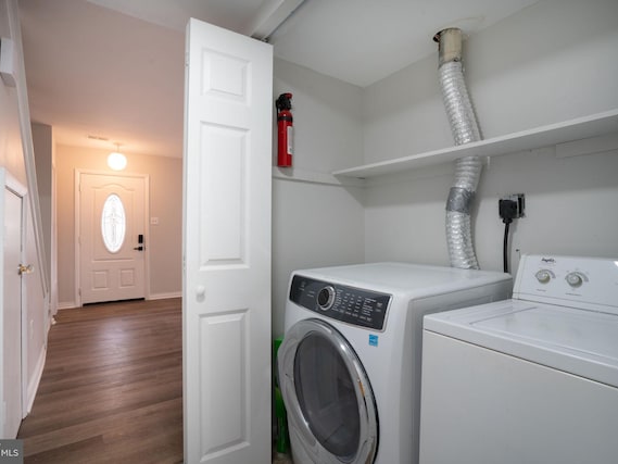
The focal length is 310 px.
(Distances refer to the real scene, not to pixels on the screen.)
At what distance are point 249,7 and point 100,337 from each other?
11.6ft

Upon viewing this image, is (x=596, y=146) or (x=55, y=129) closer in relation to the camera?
(x=596, y=146)

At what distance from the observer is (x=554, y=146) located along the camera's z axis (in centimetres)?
140

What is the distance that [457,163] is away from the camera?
1601mm

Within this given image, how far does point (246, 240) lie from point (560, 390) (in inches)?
48.4

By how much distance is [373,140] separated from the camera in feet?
7.21

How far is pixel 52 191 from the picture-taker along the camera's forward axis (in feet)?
12.2

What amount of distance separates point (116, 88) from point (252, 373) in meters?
2.71

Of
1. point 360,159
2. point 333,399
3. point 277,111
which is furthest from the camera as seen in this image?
point 360,159

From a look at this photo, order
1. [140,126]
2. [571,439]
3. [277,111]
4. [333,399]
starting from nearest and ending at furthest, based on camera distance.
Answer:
1. [571,439]
2. [333,399]
3. [277,111]
4. [140,126]

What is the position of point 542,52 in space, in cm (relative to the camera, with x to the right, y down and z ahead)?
(104, -80, 143)

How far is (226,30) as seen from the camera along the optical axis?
1430 millimetres

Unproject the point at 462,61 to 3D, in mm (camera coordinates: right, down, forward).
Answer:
(815, -913, 1692)

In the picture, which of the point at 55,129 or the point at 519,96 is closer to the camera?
the point at 519,96

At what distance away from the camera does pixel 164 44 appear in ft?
6.81

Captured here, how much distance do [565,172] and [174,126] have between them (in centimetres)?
373

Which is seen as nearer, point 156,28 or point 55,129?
point 156,28

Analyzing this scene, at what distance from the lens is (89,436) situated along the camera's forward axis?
1727 mm

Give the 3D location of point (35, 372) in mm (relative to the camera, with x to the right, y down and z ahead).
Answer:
(-2066, 1056, 2238)

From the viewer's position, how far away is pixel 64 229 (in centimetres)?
445

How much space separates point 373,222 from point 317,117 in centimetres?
80

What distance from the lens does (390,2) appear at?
1.43m

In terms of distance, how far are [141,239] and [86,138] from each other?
5.59 feet
